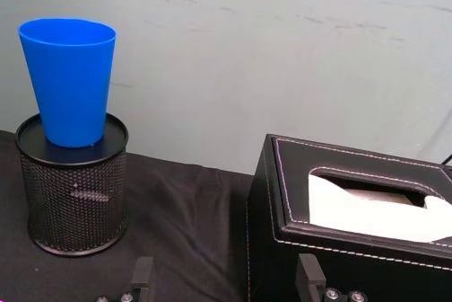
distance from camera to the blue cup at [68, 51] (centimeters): 21.7
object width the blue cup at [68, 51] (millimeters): 51
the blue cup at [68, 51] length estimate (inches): 4.0
